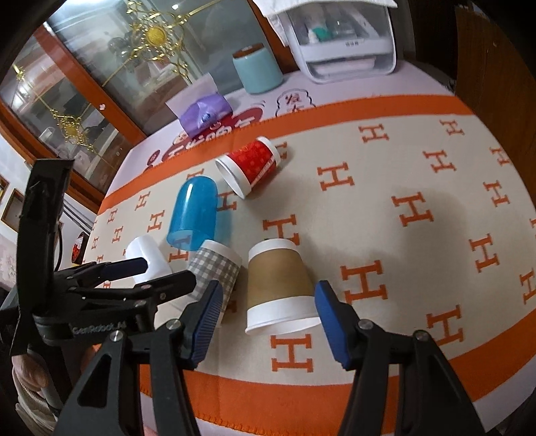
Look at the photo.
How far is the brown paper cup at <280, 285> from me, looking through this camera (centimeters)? 16.9 cm
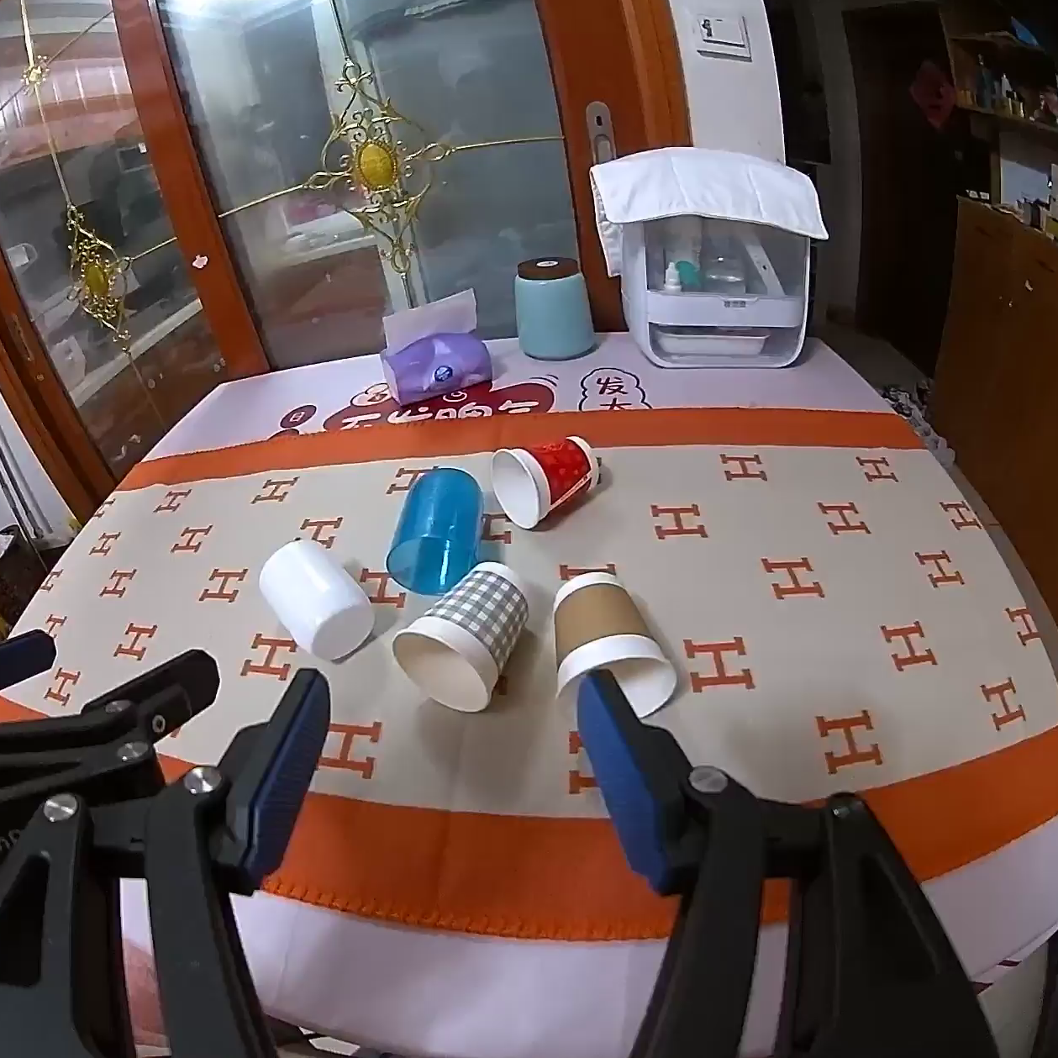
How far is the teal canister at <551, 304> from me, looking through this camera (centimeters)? 64.0 cm
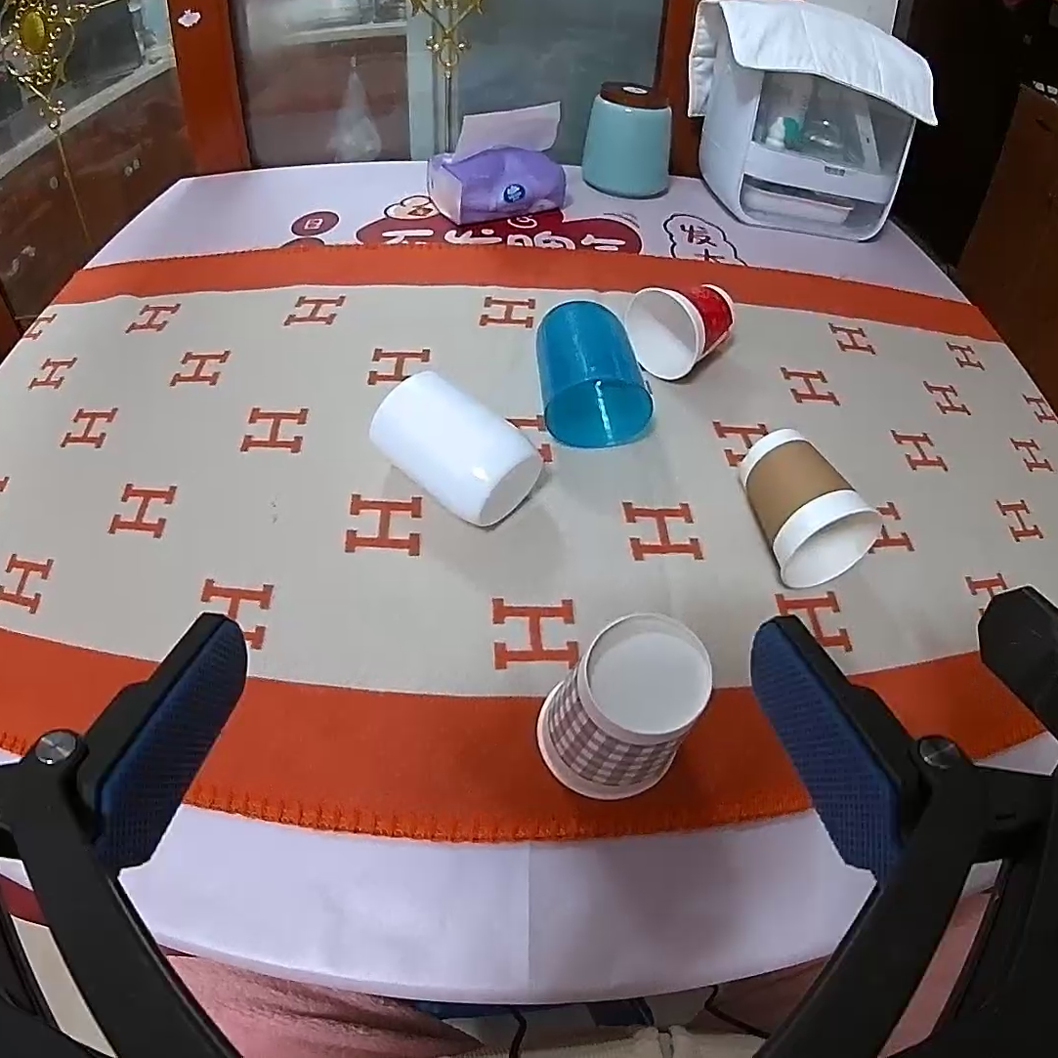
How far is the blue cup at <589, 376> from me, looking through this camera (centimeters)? 37.7 cm
